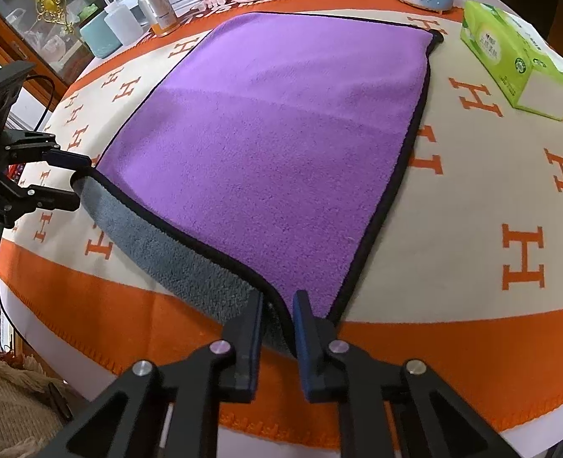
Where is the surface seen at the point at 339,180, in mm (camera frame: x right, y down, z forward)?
(37, -31, 158)

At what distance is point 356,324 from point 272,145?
0.434 ft

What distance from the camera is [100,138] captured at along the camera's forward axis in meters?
0.261

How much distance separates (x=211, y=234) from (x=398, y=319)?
0.129m

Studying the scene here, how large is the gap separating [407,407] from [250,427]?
0.114 meters

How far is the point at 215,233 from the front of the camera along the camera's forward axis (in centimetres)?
16.5

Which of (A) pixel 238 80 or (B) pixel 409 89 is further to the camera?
(A) pixel 238 80

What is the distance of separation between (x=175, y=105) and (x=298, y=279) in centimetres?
21.6

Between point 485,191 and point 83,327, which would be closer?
point 485,191

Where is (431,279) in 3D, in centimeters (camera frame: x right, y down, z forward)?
(8.8, 2.9, 12.9)

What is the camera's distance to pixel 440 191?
0.144 m

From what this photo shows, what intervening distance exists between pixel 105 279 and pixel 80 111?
0.375 metres

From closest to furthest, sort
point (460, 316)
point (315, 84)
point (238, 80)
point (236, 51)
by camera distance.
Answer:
point (460, 316) → point (315, 84) → point (238, 80) → point (236, 51)

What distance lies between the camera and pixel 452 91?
0.549ft

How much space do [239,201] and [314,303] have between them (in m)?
0.082

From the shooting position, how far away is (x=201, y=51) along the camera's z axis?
0.851ft

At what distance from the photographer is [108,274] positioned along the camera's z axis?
0.182 metres

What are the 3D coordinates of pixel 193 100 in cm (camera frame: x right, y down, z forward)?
(-8.8, -12.9, 22.2)

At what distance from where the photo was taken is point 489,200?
0.434 ft

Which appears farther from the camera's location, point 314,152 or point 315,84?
point 315,84

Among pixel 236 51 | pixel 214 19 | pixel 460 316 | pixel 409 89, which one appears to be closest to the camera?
pixel 460 316

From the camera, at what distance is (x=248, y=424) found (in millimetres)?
121

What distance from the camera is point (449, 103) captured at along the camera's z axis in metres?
0.164
